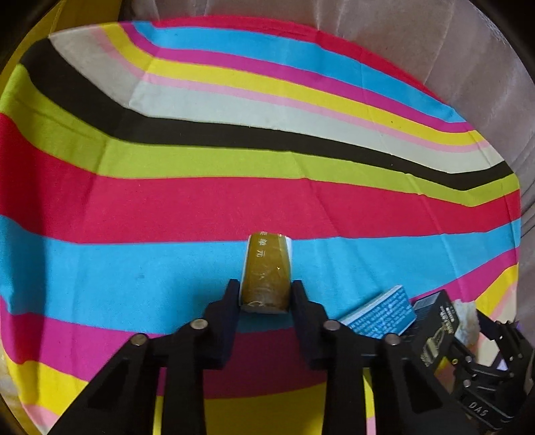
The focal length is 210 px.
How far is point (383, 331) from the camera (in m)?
0.098
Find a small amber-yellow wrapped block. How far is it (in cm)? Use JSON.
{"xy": [266, 271], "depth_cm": 11.3}
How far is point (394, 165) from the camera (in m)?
0.255
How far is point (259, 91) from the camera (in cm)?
24.9
